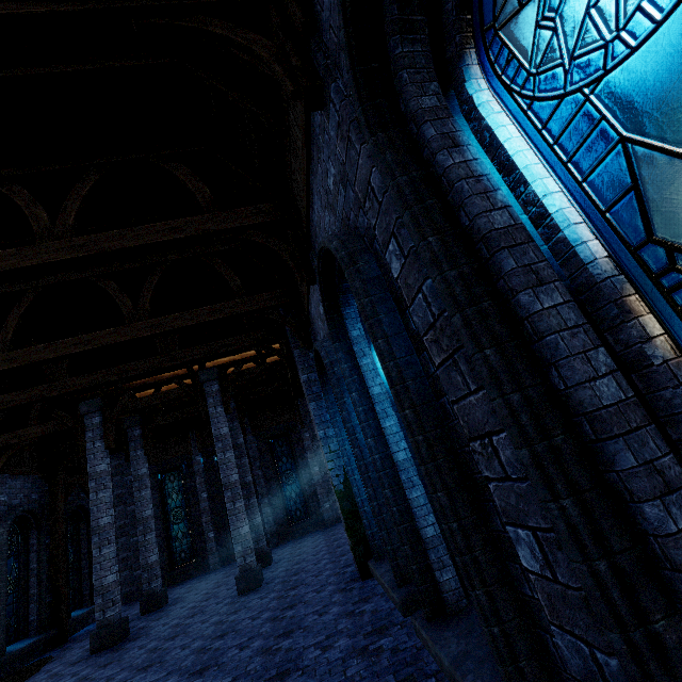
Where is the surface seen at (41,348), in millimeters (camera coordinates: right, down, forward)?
(-6821, 182, 7754)

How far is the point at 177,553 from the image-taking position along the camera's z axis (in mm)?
17375

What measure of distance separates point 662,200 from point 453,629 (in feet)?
12.4

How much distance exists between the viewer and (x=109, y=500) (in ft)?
36.2

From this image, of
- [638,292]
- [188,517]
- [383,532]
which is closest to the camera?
[638,292]

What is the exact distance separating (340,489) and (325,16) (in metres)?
8.28

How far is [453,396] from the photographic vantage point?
2.18 metres

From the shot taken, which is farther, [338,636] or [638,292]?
[338,636]

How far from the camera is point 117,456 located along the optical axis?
60.6 ft

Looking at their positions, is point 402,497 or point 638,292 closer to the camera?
point 638,292

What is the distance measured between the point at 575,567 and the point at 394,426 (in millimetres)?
2955

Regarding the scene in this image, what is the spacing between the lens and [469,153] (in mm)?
1688

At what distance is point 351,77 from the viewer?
1.90m

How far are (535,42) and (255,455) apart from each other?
1997 cm

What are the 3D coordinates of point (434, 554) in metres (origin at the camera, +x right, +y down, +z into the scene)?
(0.99, 2.28, 3.64)

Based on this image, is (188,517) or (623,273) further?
(188,517)

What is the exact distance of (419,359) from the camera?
106 inches

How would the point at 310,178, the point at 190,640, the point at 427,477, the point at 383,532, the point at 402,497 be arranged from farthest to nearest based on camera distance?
the point at 190,640 > the point at 383,532 > the point at 310,178 > the point at 402,497 > the point at 427,477

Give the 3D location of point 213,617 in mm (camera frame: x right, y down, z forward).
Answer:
(-3294, 7153, 8820)

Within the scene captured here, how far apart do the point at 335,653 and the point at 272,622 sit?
2.78 m

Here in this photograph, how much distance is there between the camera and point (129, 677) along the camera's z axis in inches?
267

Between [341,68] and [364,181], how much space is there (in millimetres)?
925

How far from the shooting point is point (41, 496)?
1327cm
